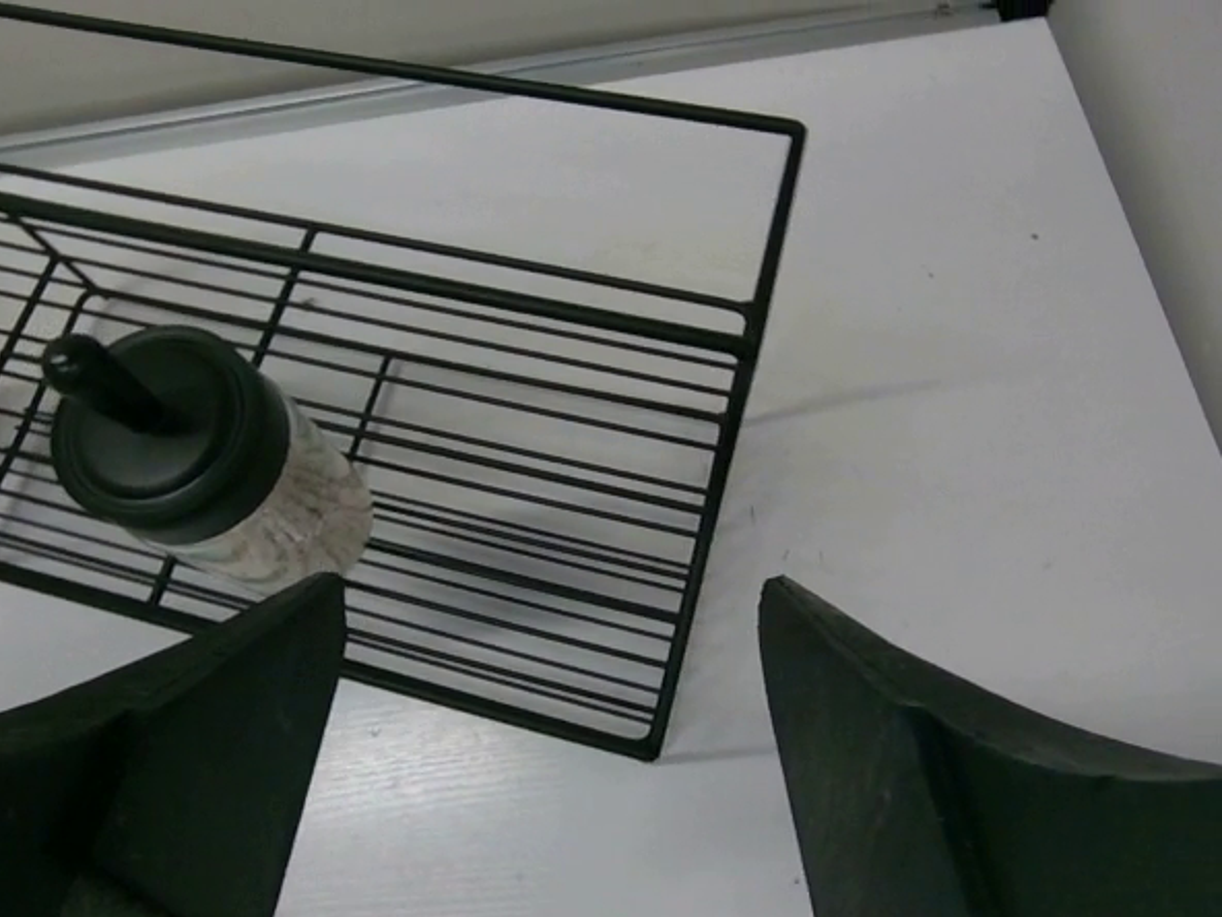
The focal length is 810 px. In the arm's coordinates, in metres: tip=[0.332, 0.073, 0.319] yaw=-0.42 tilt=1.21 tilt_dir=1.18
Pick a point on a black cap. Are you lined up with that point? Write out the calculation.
Black cap: pixel (178, 476)
Going straight down, the gripper lands at: (629, 714)
Error right in the picture ≈ -0.110 m
Error up in the picture ≈ 0.046 m
Picture right, in the arm's axes = (cos(yaw), sin(yaw)) = (cos(-0.42), sin(-0.42)) = (0.913, -0.408)
Picture up, in the arm's axes = (-sin(yaw), cos(yaw)) = (0.408, 0.913)
Move = error right · picture right + error up · picture up = -0.110 · (0.913, -0.408) + 0.046 · (0.408, 0.913) = (-0.082, 0.087) m
New position = tip + move = (0.332, 0.073) + (-0.082, 0.087) = (0.250, 0.160) m
Length of the move = √((-0.082)² + 0.087²) = 0.120 m
Lined up (within 0.02 m)? 0.120 ≥ 0.02, so no
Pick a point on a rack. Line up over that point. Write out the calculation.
Rack: pixel (535, 414)
Going straight down, the gripper lands at: (629, 714)
Error right in the picture ≈ -0.053 m
Error up in the picture ≈ 0.176 m
Picture right, in the arm's axes = (cos(yaw), sin(yaw)) = (cos(-0.42), sin(-0.42)) = (0.913, -0.408)
Picture up, in the arm's axes = (-sin(yaw), cos(yaw)) = (0.408, 0.913)
Move = error right · picture right + error up · picture up = -0.053 · (0.913, -0.408) + 0.176 · (0.408, 0.913) = (0.023, 0.182) m
New position = tip + move = (0.332, 0.073) + (0.023, 0.182) = (0.355, 0.255) m
Length of the move = √(0.023² + 0.182²) = 0.183 m
Lined up to begin with (within 0.02 m)? 0.183 ≥ 0.02, so no
